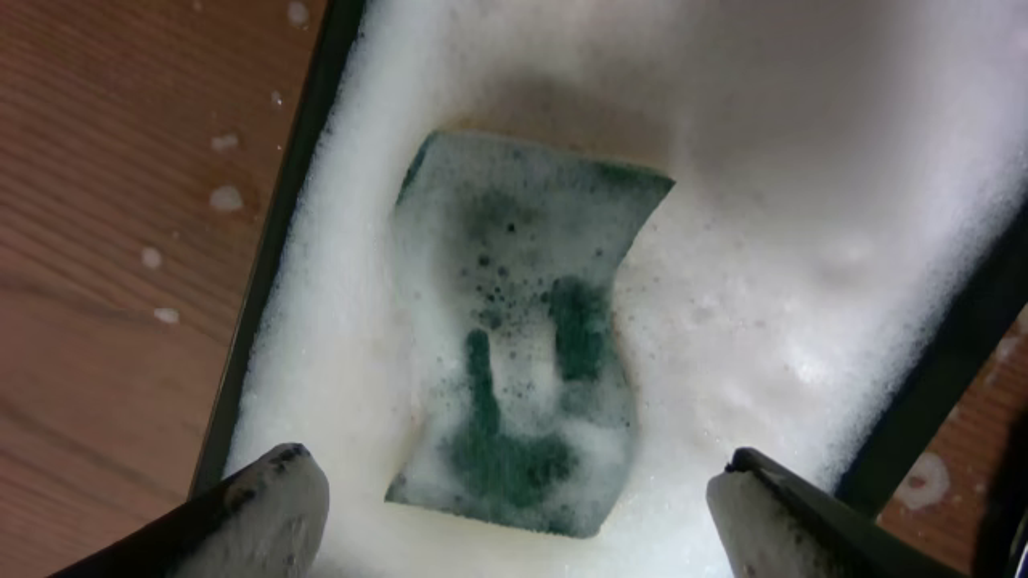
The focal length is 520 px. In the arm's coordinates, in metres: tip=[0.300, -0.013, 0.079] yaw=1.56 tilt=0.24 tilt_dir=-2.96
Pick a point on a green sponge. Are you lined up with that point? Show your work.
Green sponge: at (522, 336)
Where the gripper would land: (524, 351)
Gap right in the image ≈ 0.000 m
Gap up in the image ≈ 0.005 m
Image right, in the arm's axes = (cos(yaw), sin(yaw)) = (cos(1.56), sin(1.56)) = (0.011, 1.000)
Image up, in the arm's axes = (-sin(yaw), cos(yaw)) = (-1.000, 0.011)
Move = gap right × image right + gap up × image up = 0.000 × (0.011, 1.000) + 0.005 × (-1.000, 0.011) = (-0.005, 0.000) m
Goal = tip + move = (0.300, -0.013) + (-0.005, 0.000) = (0.295, -0.013) m
Length of the move = √((-0.005)² + 0.000²) = 0.005 m
Lined up (within 0.02 m)? 0.005 < 0.02, so yes
